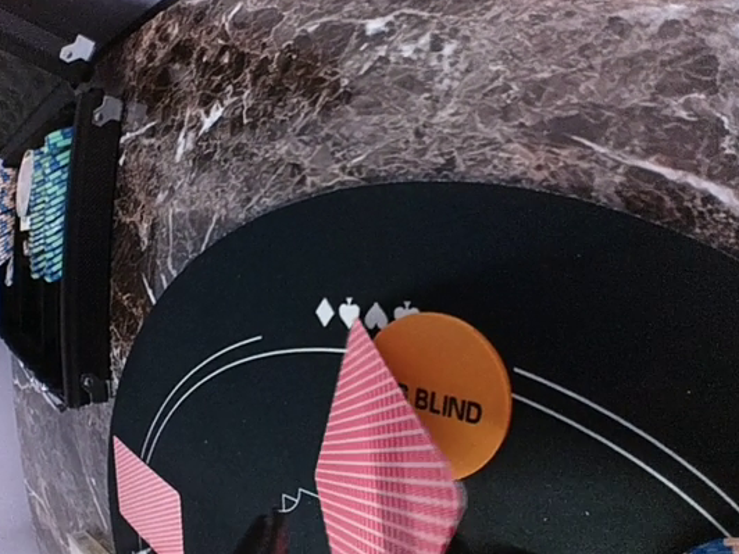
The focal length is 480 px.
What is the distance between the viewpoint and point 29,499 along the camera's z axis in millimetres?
524

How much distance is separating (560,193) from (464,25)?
0.198 ft

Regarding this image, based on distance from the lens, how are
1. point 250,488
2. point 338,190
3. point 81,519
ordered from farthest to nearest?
1. point 81,519
2. point 250,488
3. point 338,190

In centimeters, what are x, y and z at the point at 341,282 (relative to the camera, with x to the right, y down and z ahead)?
(-0.9, 0.2, 15.4)

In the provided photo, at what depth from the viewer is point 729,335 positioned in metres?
0.085

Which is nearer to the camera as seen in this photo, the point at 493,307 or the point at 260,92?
the point at 493,307

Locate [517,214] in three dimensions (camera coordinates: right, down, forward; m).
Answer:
(0.038, -0.016, 0.118)

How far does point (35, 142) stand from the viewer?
1.050ft

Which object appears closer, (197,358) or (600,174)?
(600,174)

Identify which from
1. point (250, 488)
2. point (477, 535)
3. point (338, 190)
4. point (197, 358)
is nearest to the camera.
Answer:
point (477, 535)

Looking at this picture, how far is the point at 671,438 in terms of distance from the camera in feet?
0.301

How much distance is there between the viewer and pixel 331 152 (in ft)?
0.524

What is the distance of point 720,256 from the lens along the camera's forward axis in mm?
87

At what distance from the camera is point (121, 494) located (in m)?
0.271

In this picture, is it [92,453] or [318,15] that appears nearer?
[318,15]

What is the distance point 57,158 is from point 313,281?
219 millimetres

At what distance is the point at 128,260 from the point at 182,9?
0.503 feet

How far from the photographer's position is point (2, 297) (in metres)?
0.424

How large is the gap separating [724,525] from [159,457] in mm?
256

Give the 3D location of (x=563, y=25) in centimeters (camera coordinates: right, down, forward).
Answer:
(5.3, -6.8, 11.0)

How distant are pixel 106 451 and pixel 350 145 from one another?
286 mm

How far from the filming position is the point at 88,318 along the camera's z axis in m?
0.263

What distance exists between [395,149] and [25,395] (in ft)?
1.872
